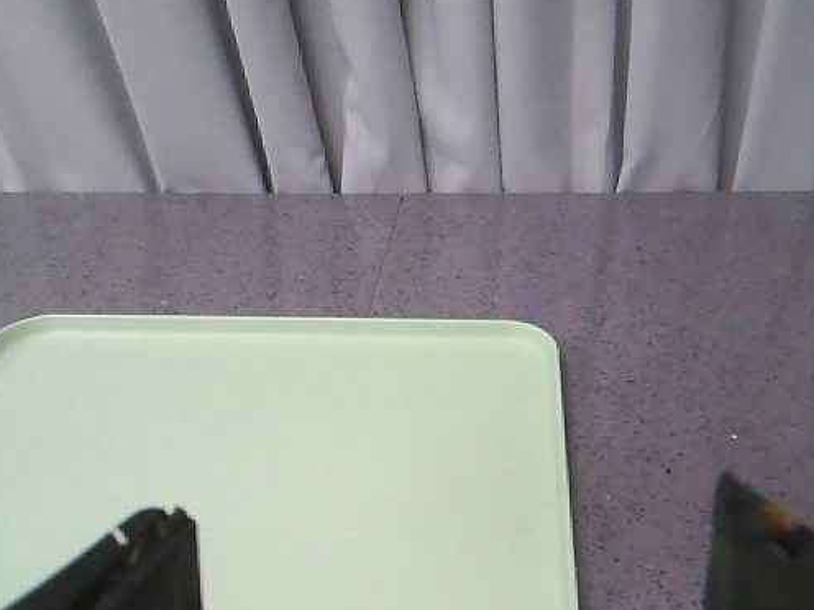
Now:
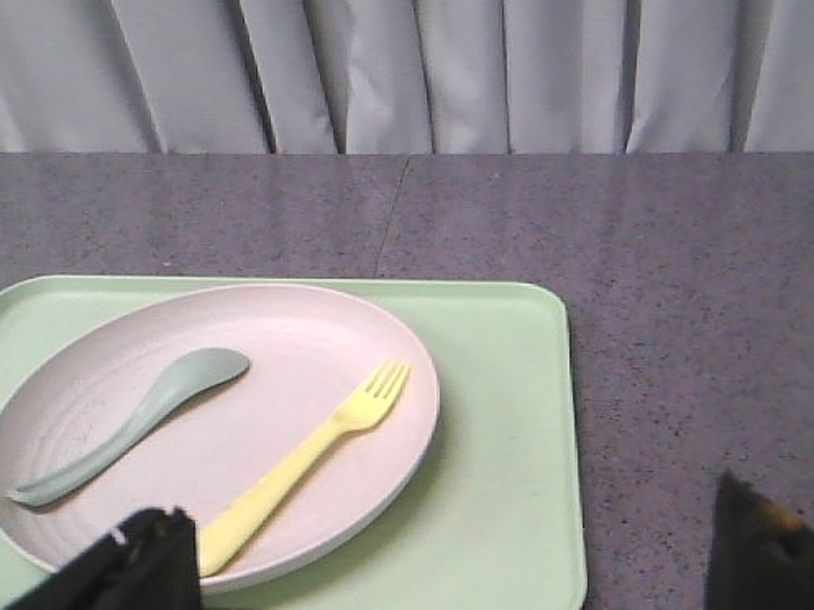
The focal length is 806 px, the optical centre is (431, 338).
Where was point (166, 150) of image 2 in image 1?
[164, 189]
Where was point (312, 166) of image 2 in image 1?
[308, 205]
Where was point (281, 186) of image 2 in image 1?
[277, 225]
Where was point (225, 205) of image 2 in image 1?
[221, 244]
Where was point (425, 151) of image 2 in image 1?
[420, 190]
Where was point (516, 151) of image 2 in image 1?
[508, 191]
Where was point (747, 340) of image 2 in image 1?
[737, 377]
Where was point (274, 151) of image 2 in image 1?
[271, 191]
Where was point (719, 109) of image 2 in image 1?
[707, 149]
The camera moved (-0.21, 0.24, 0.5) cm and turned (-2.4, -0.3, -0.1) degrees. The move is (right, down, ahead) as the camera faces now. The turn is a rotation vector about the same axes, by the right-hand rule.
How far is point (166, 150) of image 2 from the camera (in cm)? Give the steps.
Same point in image 1: (164, 189)
Lens distortion: small
Corrected for the turn = (164, 189) rotated by (2.4, 0.3, 0.1) degrees = (167, 154)
Disparity in y = 154 − 150 = 4 px, too small to triangulate
Estimated depth ≈ 76.3 cm
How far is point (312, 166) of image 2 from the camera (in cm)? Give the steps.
Same point in image 1: (308, 205)
Lens distortion: small
Corrected for the turn = (308, 205) rotated by (2.4, 0.3, 0.1) degrees = (312, 170)
Disparity in y = 170 − 166 = 4 px, too small to triangulate
Estimated depth ≈ 72.7 cm
